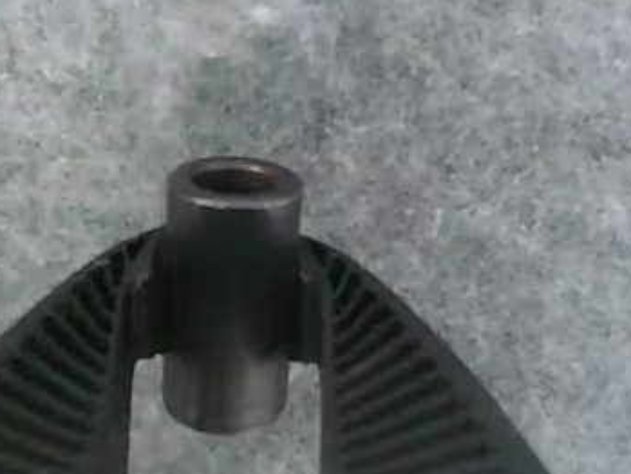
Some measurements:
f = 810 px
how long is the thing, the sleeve 4.0 centimetres
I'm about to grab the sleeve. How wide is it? 2.2 centimetres
